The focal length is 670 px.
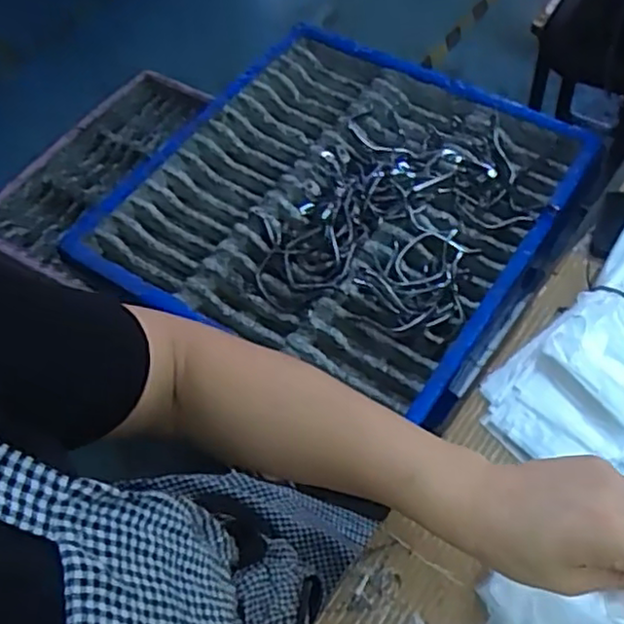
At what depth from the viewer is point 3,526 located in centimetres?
24.9

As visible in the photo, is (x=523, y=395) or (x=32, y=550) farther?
(x=523, y=395)

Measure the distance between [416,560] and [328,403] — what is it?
166 mm

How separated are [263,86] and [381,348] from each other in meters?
0.52

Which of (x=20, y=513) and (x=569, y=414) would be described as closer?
(x=20, y=513)

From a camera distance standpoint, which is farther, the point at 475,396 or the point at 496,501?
the point at 475,396

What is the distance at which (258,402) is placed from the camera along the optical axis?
402 mm

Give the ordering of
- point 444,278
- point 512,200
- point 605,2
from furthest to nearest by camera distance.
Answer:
point 605,2 > point 512,200 > point 444,278

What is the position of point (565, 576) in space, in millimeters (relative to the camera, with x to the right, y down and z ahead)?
(129, 135, 320)

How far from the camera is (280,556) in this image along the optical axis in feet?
1.71

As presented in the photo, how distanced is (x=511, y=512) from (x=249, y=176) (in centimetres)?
81.2

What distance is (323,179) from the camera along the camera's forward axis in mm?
980

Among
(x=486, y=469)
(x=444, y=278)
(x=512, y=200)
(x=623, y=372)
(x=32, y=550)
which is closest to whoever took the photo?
(x=32, y=550)

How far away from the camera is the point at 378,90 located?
1068 mm

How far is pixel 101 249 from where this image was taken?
98.6 cm

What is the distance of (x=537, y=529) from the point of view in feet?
1.03

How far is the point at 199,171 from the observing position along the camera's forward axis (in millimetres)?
1050

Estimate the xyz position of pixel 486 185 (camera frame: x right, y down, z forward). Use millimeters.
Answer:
(243, -175, 908)

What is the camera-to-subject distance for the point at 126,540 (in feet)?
0.93

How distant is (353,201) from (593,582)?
2.202 feet

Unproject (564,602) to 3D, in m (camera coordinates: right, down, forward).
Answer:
(0.162, 0.187, 0.404)

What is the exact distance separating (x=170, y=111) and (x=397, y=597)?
4.820ft

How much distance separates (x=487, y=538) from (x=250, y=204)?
74.5 cm
